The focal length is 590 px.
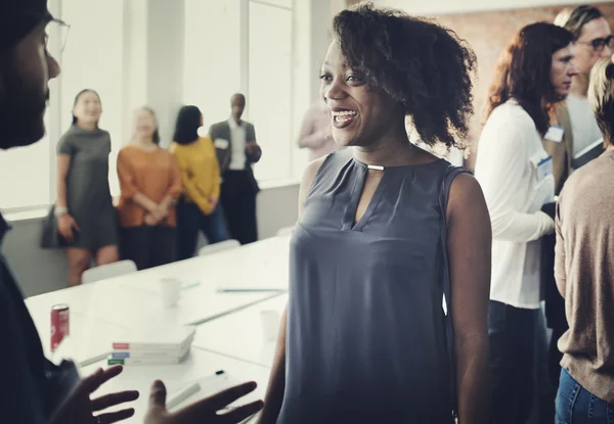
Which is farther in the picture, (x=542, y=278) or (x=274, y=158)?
(x=274, y=158)

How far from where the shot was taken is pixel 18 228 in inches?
141

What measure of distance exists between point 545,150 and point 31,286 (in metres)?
3.02

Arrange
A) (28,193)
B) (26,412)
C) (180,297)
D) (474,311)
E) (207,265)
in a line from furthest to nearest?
(28,193) > (207,265) > (180,297) > (474,311) > (26,412)

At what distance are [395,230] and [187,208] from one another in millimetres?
2961

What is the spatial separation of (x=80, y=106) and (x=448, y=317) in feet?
10.3

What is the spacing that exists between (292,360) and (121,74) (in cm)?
330

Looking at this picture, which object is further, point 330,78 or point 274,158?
point 274,158

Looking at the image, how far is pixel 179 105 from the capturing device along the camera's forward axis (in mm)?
4027

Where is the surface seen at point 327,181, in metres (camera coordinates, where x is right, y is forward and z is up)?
(0.05, 1.40, 0.07)

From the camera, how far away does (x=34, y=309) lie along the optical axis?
2.41m

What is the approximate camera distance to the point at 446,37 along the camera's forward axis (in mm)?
1382

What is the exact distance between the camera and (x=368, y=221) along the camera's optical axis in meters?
1.26

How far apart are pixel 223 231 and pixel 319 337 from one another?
275 cm

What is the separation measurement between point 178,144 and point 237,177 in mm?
551

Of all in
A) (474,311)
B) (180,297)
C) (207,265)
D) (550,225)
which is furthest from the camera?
(207,265)

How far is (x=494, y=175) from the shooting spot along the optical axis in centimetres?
197

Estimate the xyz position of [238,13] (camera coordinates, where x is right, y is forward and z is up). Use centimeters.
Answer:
(-48, 412, 139)

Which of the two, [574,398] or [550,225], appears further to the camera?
[550,225]

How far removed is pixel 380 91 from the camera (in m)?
1.35

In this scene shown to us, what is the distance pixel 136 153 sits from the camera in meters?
3.85

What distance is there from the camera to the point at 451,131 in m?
1.45

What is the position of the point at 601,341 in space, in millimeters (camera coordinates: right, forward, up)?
(674, 1351, -298)
